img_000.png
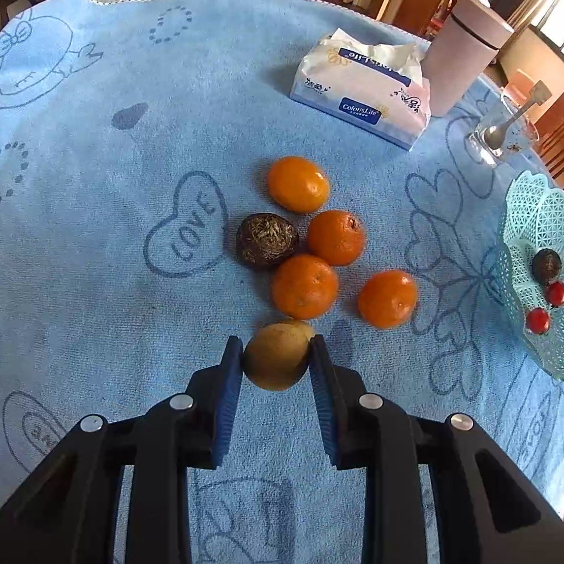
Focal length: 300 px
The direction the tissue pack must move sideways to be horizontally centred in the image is left.
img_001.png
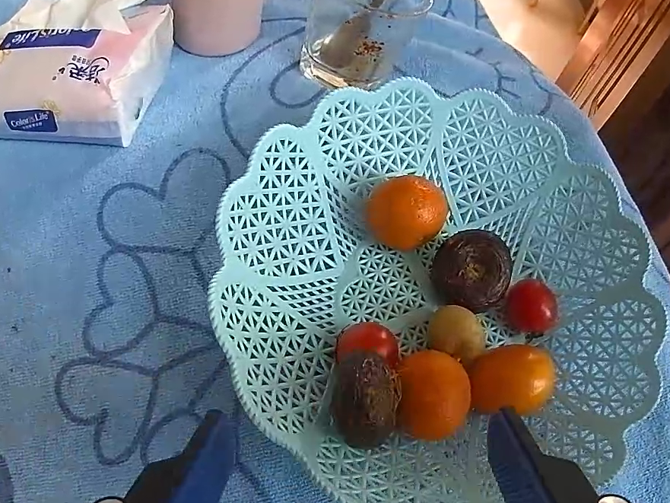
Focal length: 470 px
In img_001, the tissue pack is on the left.
